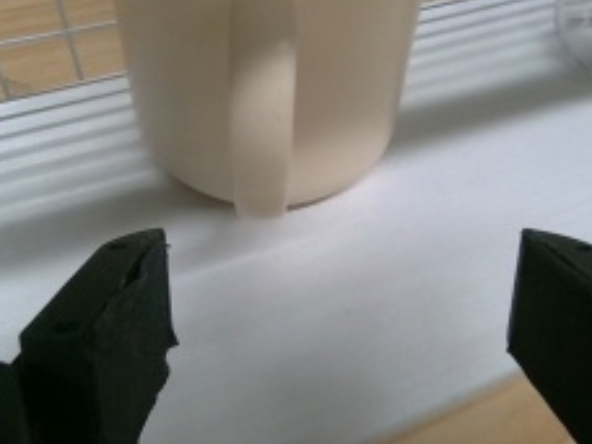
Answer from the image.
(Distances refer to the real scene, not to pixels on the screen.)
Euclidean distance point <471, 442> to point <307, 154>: 89 millimeters
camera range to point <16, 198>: 170 millimeters
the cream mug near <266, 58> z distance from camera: 100 millimeters
